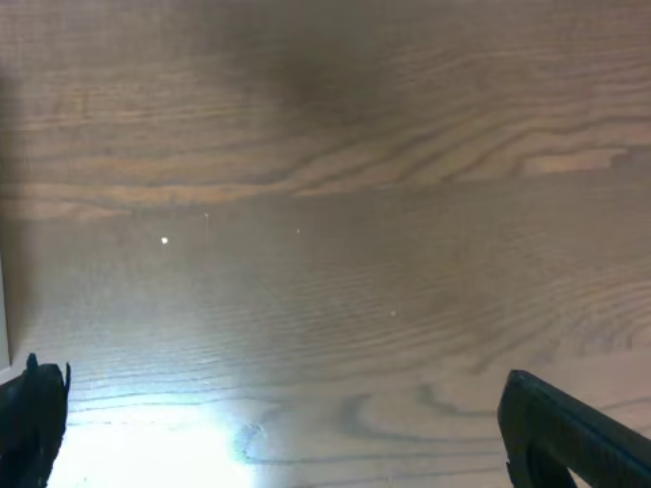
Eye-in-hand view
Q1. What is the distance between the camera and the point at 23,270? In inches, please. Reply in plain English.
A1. The point at 23,270 sits 13.2 inches from the camera.

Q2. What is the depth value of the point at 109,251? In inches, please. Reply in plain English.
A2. The camera sees the point at 109,251 at a depth of 13.9 inches.

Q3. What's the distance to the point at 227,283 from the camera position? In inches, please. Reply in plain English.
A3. The camera is separated from the point at 227,283 by 14.7 inches.

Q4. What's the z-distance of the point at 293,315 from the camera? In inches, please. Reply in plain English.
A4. The image puts the point at 293,315 at a depth of 15.2 inches.

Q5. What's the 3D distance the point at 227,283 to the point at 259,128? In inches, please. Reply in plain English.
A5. The actual distance between the point at 227,283 and the point at 259,128 is close to 5.5 inches.

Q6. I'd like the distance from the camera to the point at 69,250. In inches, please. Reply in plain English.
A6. The distance between the lens and the point at 69,250 is 13.6 inches.

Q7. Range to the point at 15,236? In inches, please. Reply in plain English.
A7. The point at 15,236 lies at roughly 13.2 inches from the camera.

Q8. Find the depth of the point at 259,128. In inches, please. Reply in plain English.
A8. Seen from the camera, the point at 259,128 lies at a depth of 15.2 inches.

